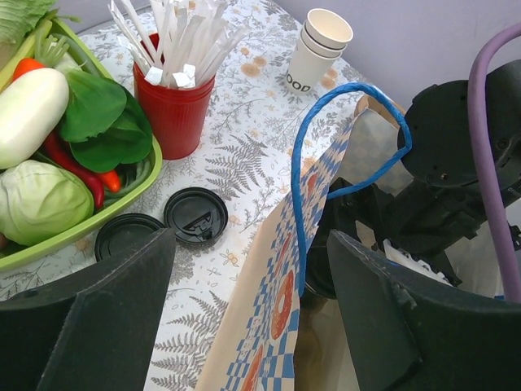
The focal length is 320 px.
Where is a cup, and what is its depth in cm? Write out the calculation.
Location: (324, 26)
Endpoints: (308, 14), (347, 43)
Size in the image = √((347 - 308)² + (43 - 14)²) = 49 px
Real size ≈ 8.8 cm
Distance from the camera = focal length · real size / size in the image = 320 · 8.8 / 49 = 57.5 cm
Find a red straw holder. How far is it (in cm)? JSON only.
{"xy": [176, 112], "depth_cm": 41.5}
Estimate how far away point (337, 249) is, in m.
0.135
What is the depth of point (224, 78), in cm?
62.8
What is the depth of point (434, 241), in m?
0.239
